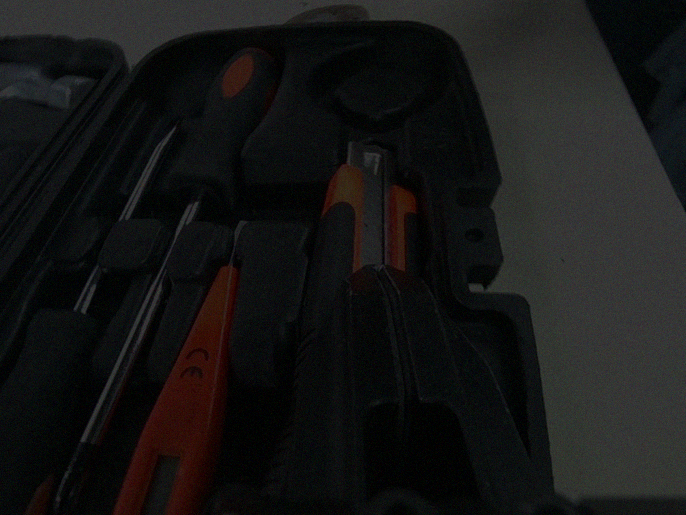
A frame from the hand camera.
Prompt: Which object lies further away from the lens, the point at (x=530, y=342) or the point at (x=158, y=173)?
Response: point at (x=158, y=173)

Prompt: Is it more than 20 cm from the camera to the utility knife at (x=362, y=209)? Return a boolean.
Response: false

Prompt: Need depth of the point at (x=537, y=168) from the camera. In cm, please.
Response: 15.5

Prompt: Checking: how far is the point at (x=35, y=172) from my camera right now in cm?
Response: 13.8

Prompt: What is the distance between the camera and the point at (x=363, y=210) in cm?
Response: 12.3

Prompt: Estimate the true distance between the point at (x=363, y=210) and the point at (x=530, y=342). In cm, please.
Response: 5.7

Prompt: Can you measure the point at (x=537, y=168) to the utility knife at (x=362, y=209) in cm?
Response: 7.6

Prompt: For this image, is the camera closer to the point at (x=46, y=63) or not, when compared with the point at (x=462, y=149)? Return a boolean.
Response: false

